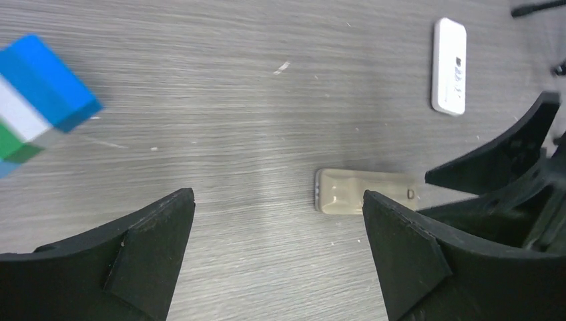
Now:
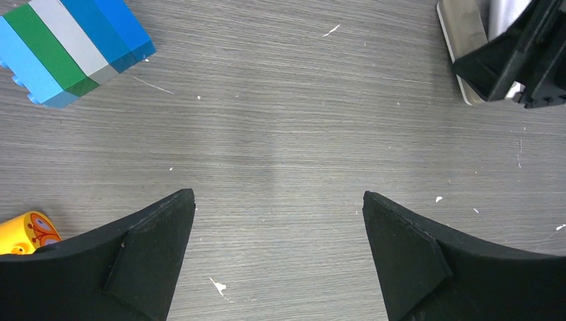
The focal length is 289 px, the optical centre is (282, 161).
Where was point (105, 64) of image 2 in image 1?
[49, 127]
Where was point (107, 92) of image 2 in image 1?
[52, 156]
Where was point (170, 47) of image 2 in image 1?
[119, 102]
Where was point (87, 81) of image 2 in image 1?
[29, 147]
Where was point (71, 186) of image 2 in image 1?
hidden
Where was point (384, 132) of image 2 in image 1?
[347, 158]
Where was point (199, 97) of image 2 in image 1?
[154, 149]
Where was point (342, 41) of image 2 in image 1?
[293, 76]
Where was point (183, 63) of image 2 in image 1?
[134, 116]
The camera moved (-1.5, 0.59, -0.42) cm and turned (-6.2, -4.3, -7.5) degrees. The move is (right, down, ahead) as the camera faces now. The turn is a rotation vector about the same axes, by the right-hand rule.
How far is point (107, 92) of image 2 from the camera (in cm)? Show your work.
Match in image 1: (52, 156)
Lens distortion: small
Without the rotation = (52, 156) rotated by (6.2, 4.3, 7.5) degrees = (87, 98)
Disparity in x = 87 - 107 = -20 px
Pixels from centre = 87 - 282 = -195 px
Depth = (focal length * move right - pixels from centre * move ahead) / disparity = (289 * (-1.5) - (-195) * (-0.42)) / (-20) = (-433.5 - 81.9) / (-20) = -515.4 / (-20) = 25.8 cm
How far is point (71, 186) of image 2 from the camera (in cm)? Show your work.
Match in image 1: hidden, so can't triangulate
Depth by eye ≈ 25.1 cm
